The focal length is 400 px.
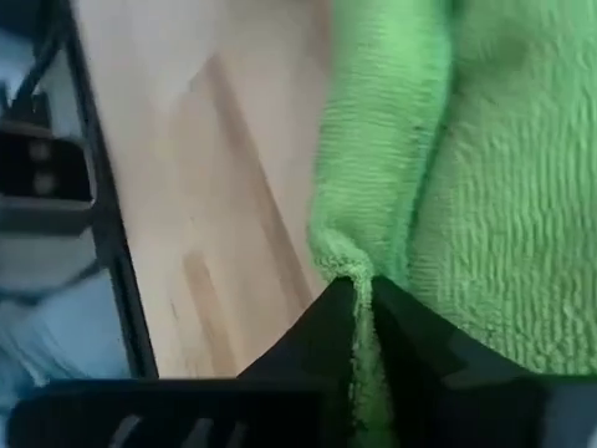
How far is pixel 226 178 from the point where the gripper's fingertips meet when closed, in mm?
77

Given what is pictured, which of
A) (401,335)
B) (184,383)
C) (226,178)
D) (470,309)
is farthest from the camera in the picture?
(226,178)

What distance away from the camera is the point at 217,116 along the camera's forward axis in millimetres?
164

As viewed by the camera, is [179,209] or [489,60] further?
[179,209]

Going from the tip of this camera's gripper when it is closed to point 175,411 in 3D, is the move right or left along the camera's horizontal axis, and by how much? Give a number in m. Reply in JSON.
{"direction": "left", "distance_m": 0.029}

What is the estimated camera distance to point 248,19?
0.15 meters

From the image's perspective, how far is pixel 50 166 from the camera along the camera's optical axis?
0.19 m

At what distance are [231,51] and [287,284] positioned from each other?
0.306ft

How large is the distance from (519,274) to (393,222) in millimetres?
33

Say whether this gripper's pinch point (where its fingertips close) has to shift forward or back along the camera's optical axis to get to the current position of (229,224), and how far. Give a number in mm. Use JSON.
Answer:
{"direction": "forward", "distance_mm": 48}

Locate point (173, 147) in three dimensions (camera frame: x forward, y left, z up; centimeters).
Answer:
(18.2, 5.4, 3.4)

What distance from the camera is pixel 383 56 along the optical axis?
10.5 centimetres

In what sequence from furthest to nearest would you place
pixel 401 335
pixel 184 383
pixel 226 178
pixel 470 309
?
pixel 226 178, pixel 470 309, pixel 401 335, pixel 184 383

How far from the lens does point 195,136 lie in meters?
0.17

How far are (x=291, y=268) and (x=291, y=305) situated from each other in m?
0.01

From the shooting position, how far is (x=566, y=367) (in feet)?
0.27

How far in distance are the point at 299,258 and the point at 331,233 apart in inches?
1.09

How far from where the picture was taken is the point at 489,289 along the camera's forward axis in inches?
3.67

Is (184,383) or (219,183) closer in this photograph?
(184,383)

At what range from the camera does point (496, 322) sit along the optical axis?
9.2 cm

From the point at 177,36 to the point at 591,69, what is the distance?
0.16 meters

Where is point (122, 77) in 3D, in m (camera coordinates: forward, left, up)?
(0.214, 0.090, 0.075)

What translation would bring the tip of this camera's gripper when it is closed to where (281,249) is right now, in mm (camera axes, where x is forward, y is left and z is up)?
(30, 24, 10)

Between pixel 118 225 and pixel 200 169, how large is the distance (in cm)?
6.2

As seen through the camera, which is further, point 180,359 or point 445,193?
point 180,359

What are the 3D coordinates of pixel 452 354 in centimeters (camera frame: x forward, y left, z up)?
(6.3, -2.5, -2.1)

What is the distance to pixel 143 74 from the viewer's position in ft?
0.66
